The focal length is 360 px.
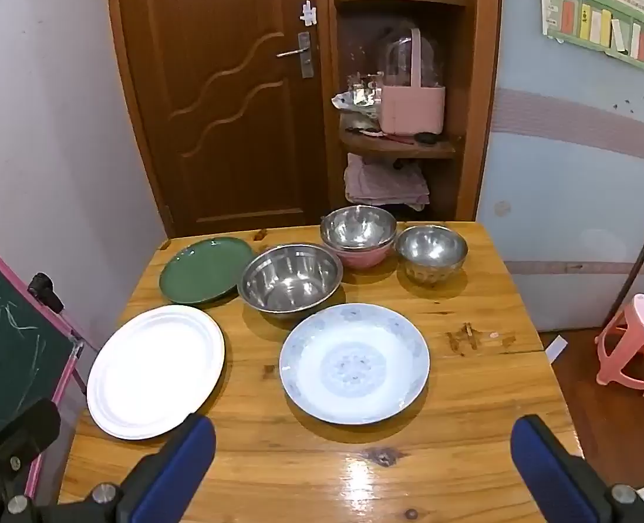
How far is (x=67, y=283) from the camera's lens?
1006 mm

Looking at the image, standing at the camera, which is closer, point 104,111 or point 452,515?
point 452,515

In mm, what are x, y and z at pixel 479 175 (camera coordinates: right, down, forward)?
(394, -231, 838)

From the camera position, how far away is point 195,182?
5.274 ft

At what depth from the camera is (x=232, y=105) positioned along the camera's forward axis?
1.381 m

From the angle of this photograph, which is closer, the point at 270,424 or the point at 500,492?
the point at 500,492

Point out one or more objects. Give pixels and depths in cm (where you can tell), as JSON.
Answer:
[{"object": "pink plastic stool", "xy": [641, 343], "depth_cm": 83.1}, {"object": "brown panelled door", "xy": [221, 84], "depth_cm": 132.4}, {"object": "pale blue sliding panels", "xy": [596, 172], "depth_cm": 79.5}, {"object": "poster", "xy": [599, 20]}]

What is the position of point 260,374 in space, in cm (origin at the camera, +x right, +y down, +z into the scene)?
(-8.1, 14.2, 44.0)

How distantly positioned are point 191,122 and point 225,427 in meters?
1.397

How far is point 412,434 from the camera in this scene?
1.158 ft

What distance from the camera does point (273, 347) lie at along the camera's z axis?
1.556 feet

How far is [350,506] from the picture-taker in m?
0.296

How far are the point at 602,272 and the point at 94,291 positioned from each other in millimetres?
1882

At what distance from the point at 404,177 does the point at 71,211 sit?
1194 mm

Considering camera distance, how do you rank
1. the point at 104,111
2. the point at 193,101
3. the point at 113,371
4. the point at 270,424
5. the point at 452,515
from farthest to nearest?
1. the point at 193,101
2. the point at 104,111
3. the point at 113,371
4. the point at 270,424
5. the point at 452,515

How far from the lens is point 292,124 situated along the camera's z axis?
143.5 centimetres

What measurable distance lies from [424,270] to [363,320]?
0.379ft

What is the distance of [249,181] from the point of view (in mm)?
1607
